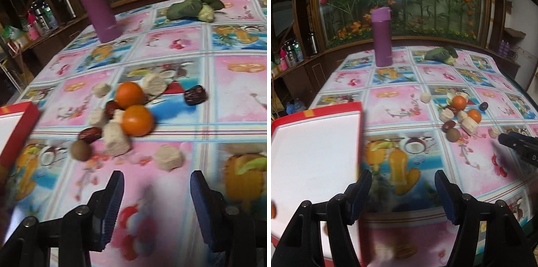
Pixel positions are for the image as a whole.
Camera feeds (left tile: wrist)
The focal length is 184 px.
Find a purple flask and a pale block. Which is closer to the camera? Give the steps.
Purple flask: pixel (96, 5), depth ~ 34.4 cm
Pale block: pixel (169, 157), depth ~ 14.7 cm
Comparison: 14.7 < 34.4
Closer: pale block
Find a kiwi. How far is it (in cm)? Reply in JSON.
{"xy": [81, 150], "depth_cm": 17.9}
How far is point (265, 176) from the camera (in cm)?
12.4
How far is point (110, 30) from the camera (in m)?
0.40
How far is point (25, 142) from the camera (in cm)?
24.9
